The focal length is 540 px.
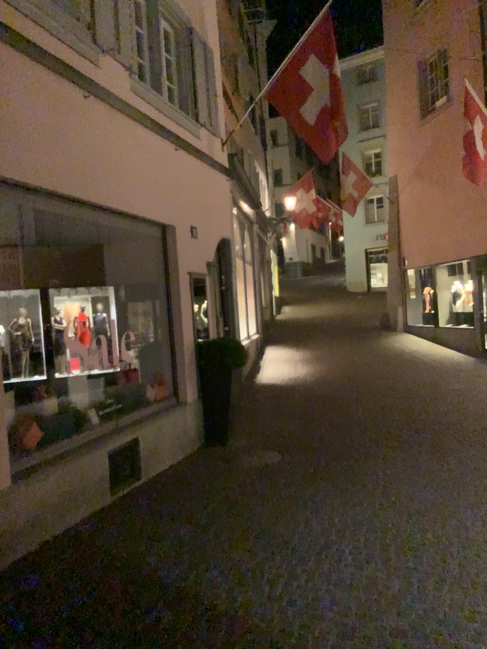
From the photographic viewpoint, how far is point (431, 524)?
443cm

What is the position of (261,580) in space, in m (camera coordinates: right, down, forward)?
(0.12, 1.67, 3.45)

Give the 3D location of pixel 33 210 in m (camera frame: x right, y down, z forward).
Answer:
(-1.69, -0.86, 4.39)

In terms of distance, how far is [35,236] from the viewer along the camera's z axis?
4676 millimetres

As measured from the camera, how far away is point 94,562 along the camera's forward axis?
364 centimetres

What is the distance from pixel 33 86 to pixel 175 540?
3.56 metres

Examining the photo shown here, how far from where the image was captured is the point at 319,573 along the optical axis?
11.7 ft

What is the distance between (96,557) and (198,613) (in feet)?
3.25

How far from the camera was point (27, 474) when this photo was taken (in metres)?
3.90

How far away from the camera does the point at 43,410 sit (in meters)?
4.58

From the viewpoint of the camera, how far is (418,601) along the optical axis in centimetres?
329

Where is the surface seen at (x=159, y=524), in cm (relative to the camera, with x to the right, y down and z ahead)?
(-65, 163, 428)

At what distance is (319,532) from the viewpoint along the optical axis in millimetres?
4203

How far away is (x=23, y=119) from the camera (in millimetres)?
3992
